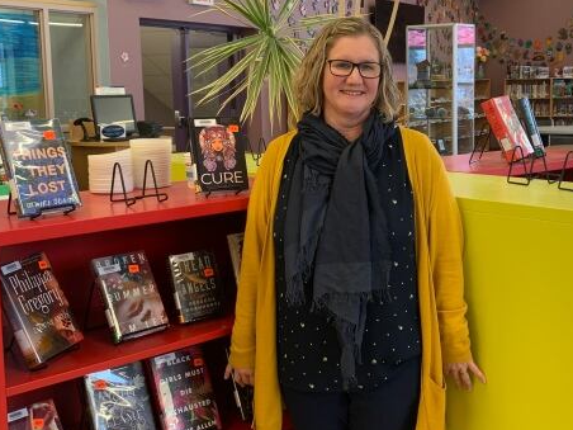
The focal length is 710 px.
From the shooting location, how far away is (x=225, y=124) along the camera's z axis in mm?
2128

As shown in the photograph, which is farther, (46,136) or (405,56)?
(405,56)

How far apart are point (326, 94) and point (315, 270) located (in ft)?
1.42

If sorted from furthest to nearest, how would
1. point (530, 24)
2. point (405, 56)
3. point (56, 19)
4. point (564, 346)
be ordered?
point (530, 24) → point (405, 56) → point (56, 19) → point (564, 346)

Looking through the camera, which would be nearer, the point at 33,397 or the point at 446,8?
the point at 33,397

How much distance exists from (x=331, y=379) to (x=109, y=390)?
1.94 feet

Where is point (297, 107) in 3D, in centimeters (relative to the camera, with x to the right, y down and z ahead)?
(3, -29, 189)

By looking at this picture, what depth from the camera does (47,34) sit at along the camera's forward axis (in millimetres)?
6611

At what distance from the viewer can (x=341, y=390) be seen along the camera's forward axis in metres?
1.74

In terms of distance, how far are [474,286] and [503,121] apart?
770 millimetres

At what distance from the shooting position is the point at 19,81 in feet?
22.0

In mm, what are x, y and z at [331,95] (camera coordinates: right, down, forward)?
(110, -290, 1713)

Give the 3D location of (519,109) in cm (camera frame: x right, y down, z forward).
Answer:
(96, -43, 284)

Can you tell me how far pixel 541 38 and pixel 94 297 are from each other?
1174 cm

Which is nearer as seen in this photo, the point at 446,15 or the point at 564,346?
the point at 564,346

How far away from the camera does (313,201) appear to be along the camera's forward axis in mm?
1684

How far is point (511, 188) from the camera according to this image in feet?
6.26

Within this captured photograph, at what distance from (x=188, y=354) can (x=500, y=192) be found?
3.25ft

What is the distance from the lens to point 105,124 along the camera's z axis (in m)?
6.02

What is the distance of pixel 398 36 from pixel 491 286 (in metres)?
9.08

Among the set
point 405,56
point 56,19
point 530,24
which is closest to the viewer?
point 56,19

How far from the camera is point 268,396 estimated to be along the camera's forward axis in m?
1.87

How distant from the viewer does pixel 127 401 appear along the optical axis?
1.94 m
